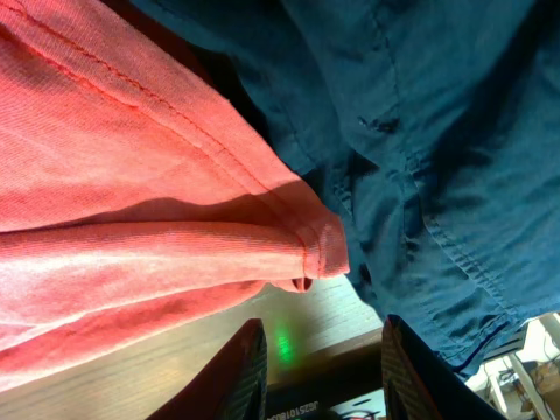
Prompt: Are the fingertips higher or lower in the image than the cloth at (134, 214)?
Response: In the image, the fingertips appear lower than the cloth at (134, 214).

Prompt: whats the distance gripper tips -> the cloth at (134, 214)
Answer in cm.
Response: The fingertips are 9.3 cm from the cloth at (134, 214).

